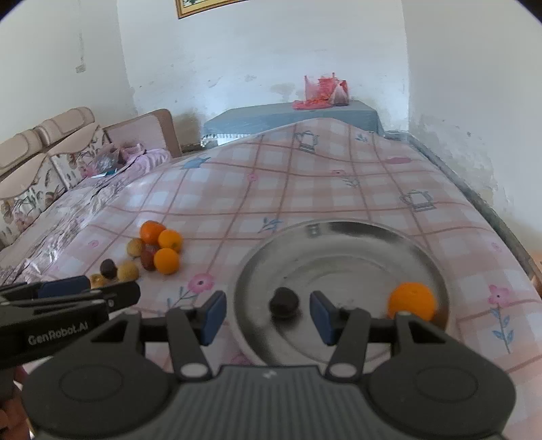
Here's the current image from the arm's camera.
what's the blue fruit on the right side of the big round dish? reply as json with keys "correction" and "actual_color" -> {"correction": "the fruit on the right side of the dish isn't blue", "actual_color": "orange"}
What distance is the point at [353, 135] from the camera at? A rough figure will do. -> 530 millimetres
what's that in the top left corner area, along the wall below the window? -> it looks like patterned seating with light cushions along the top.
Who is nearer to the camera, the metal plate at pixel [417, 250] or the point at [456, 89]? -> the metal plate at pixel [417, 250]
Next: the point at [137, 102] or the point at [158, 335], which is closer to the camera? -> the point at [158, 335]
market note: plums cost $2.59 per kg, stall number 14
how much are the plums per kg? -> $2.59 per kg
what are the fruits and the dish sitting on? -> a table with a patterned, checked cloth
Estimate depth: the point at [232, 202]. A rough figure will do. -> 411 millimetres
